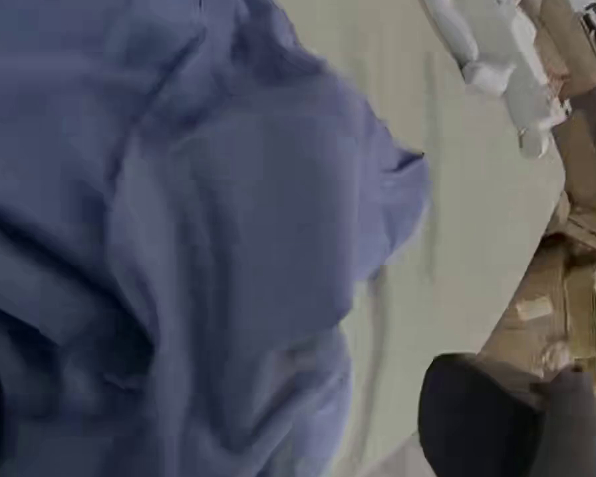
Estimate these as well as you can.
Could you estimate how far the point at (x=128, y=56) is from the camera in inches? Leave out the unit.
Answer: 4.9
I want to know how far the point at (x=338, y=472) is from the camera. In inches, please. Leave out the unit.
Answer: 7.2
How much distance separates the camera from the point at (x=14, y=89) in inches? Leave out the unit.
Answer: 3.7
Can you tell me which is farther away, the point at (x=507, y=145) or the point at (x=12, y=140)?
Answer: point at (x=507, y=145)
How far is the point at (x=431, y=440) from where the picture was taken in inches? Leave out the unit.
Answer: 3.4
Estimate how far from the lens the point at (x=521, y=223) is. In inches, please. Leave out the unit.
Answer: 17.2
